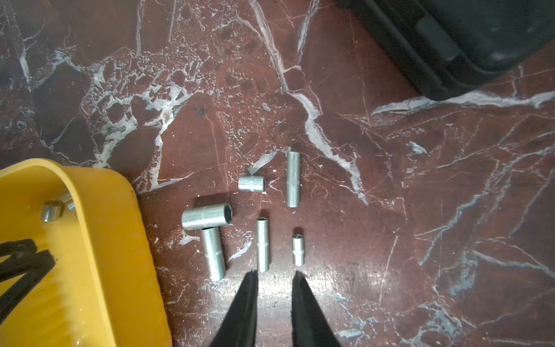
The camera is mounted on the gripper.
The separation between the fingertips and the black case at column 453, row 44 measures 15.4 cm.
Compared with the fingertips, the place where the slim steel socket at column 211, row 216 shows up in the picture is higher.
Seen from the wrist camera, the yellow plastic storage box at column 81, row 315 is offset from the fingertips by 23.7 cm left.
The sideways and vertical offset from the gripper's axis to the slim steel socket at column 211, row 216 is 6.0 cm left and 3.1 cm down.
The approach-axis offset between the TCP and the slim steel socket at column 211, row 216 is 8.5 cm.
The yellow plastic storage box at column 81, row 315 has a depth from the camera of 24.1 cm.
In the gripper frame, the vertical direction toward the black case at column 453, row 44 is up.
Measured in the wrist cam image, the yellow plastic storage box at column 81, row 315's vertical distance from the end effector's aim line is 16.9 cm down.
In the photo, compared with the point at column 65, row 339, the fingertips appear higher.
